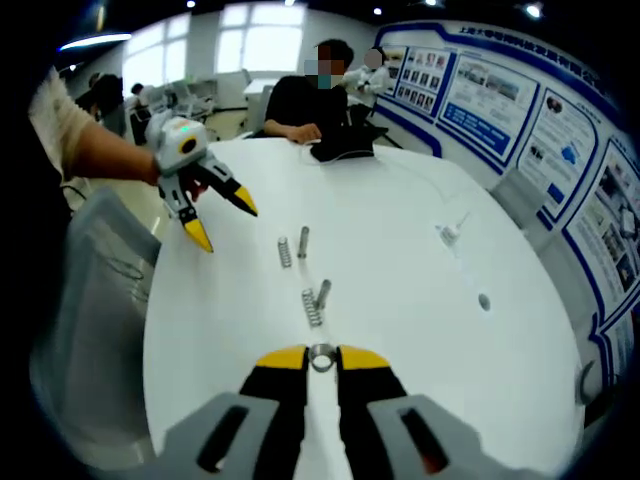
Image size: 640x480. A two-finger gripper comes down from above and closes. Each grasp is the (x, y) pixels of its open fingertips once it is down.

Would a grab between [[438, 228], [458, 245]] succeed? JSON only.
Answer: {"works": true}

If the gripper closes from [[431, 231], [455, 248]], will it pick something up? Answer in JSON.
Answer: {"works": false, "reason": "slips"}

